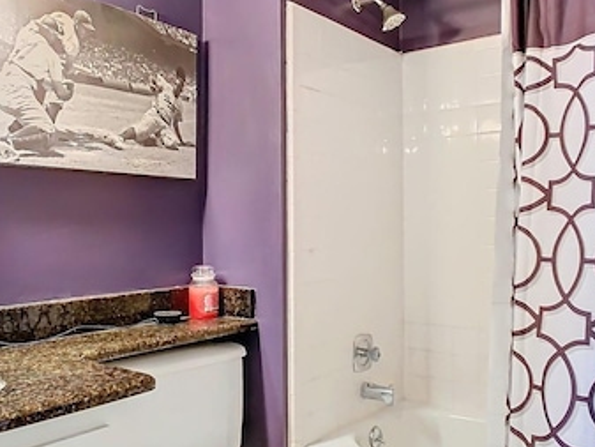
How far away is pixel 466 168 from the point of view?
98.4 inches

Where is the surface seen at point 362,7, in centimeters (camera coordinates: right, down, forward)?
(25, -84, 239)

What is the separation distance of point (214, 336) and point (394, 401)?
947 millimetres

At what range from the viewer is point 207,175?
2234mm

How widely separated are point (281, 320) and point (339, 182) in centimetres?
58

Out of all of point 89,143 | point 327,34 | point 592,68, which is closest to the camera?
point 592,68

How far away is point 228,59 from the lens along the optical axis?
2.18 m

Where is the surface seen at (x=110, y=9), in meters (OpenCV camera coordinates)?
(-0.59, -0.66, 1.88)

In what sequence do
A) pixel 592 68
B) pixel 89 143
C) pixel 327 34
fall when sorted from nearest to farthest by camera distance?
1. pixel 592 68
2. pixel 89 143
3. pixel 327 34

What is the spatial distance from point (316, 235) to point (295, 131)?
1.22ft

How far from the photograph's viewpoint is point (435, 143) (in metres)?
2.59

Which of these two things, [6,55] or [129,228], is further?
[129,228]

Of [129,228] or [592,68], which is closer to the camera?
[592,68]

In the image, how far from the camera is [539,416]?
157cm

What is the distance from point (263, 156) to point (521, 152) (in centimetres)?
84

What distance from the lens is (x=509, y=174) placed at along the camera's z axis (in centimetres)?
169

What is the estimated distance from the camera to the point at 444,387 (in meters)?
2.53

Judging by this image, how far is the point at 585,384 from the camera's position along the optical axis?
1.50m

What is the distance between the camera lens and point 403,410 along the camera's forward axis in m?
2.50

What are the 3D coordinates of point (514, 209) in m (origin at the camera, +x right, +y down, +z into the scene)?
(0.60, -0.04, 1.68)

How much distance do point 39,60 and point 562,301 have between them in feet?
5.11

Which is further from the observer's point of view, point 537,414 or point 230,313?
point 230,313

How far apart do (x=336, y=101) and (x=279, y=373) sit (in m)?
1.01
